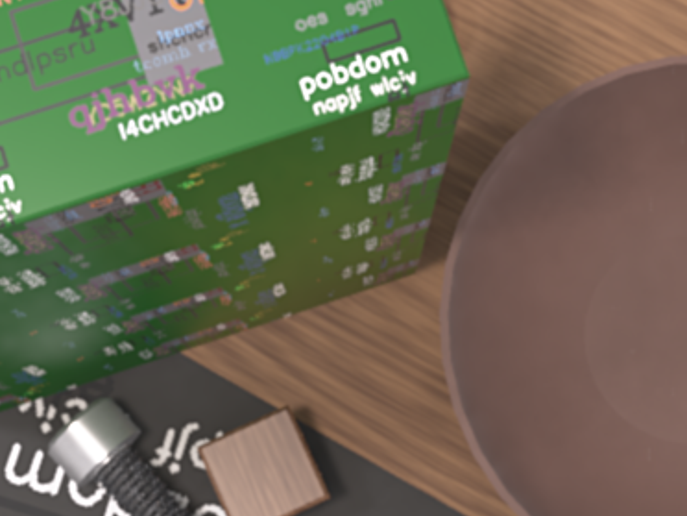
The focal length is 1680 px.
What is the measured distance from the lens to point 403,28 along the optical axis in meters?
0.358

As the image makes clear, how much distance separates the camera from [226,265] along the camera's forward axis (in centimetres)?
49.3

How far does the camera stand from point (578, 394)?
2.129 ft

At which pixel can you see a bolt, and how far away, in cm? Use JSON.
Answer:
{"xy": [157, 513], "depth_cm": 62.5}

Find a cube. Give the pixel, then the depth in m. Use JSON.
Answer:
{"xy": [263, 472], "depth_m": 0.614}

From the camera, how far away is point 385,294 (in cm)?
66.0

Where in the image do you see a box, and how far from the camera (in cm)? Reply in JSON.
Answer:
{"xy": [50, 156], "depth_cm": 35.4}

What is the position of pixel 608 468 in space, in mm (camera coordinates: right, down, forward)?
(101, 80, 641)

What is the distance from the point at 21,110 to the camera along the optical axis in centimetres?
35.6

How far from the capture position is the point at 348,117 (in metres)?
0.358

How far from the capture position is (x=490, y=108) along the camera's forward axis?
26.42 inches

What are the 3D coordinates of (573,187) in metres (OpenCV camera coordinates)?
(0.089, -0.027, 0.648)

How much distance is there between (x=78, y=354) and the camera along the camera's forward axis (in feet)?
1.871
